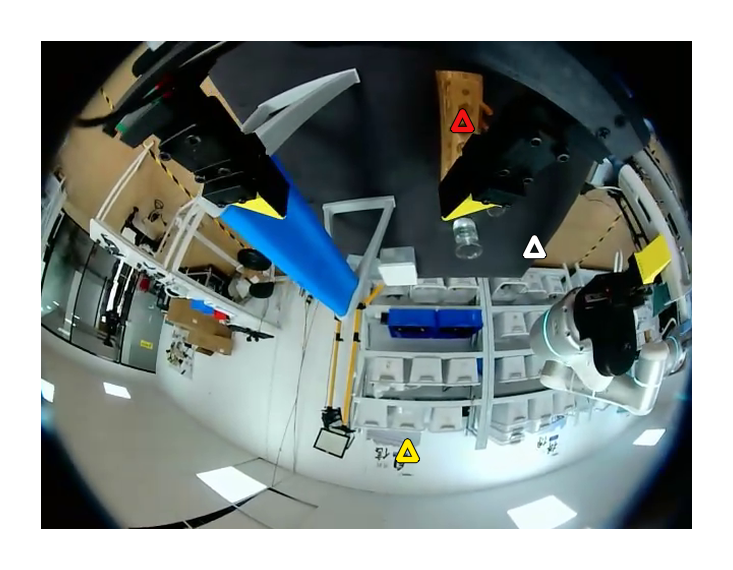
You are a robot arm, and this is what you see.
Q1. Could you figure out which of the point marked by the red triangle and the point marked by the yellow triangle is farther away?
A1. The point marked by the yellow triangle.

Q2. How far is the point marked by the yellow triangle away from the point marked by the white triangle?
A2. About 2.29 m.

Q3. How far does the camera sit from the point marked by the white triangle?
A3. Looks like 0.49 m.

